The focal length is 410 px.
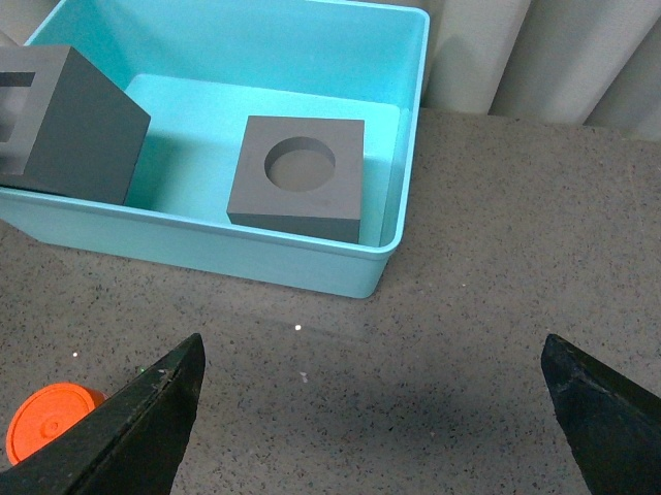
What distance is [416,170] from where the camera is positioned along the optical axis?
390 millimetres

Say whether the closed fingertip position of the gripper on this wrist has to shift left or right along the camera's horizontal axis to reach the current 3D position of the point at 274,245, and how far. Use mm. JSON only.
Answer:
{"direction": "left", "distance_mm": 44}

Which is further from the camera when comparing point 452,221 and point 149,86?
point 149,86

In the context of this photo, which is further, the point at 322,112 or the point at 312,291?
the point at 322,112

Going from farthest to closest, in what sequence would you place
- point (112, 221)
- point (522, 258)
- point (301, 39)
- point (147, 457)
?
point (301, 39) → point (522, 258) → point (112, 221) → point (147, 457)

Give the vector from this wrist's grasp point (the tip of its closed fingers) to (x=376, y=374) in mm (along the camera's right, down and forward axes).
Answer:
(25, 67, 201)

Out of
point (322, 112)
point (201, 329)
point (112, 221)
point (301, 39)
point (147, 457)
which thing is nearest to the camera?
point (147, 457)

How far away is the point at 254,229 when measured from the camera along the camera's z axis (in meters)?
0.244

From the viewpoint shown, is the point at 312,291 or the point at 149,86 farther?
the point at 149,86

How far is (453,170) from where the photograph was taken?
390 mm

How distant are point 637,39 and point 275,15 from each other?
0.310 m

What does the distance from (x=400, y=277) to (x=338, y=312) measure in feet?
0.194

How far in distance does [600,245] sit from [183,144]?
39.4 cm

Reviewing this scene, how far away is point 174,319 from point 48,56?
0.657ft

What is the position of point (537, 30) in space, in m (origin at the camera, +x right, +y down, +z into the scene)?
(0.191, -0.206, 0.377)

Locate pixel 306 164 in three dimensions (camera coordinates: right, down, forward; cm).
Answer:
(-1.9, -6.6, 30.6)

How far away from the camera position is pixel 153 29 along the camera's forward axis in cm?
40.3

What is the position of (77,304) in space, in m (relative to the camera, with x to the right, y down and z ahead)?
(-0.204, 0.042, 0.329)

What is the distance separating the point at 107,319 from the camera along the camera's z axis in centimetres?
32.3

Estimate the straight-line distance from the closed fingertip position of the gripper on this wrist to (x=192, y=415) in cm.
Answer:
4.2

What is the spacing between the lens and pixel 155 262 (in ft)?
1.133

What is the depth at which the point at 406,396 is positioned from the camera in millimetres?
293

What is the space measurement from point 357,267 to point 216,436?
153 mm

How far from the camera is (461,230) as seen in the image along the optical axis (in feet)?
1.175

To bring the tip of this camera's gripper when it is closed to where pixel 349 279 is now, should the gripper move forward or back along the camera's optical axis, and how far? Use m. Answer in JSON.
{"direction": "forward", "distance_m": 0.190}

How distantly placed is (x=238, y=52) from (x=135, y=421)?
41.2cm

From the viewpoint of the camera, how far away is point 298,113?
1.388 ft
